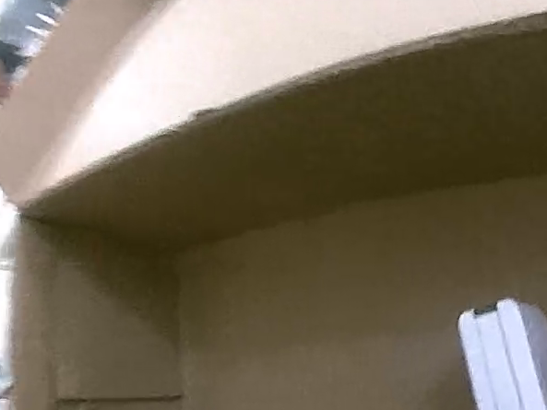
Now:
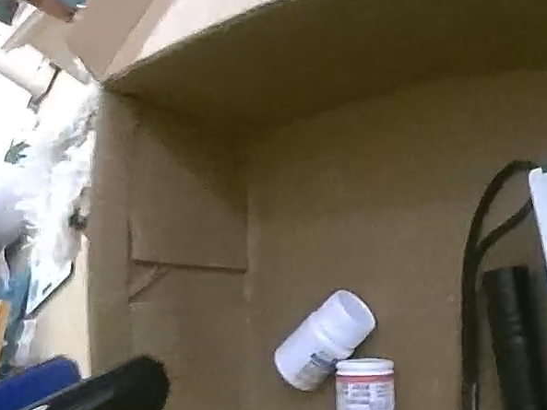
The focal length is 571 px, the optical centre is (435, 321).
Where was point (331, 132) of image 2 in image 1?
[261, 252]
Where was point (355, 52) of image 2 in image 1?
[270, 176]
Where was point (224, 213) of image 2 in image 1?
[155, 339]
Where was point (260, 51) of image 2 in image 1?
[168, 179]
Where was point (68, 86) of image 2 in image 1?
hidden
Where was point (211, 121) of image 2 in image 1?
[137, 240]
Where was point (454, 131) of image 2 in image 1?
[387, 253]
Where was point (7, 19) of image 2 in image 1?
out of view
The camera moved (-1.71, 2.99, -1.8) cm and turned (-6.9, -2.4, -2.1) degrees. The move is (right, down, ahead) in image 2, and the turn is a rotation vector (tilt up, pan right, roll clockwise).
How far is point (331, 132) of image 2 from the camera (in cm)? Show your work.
Same point in image 1: (261, 252)
Lens distortion: too large to triangulate
Estimated depth: about 27.7 cm
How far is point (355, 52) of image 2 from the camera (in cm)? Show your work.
Same point in image 1: (270, 176)
Lens distortion: too large to triangulate
Estimated depth: about 20.8 cm
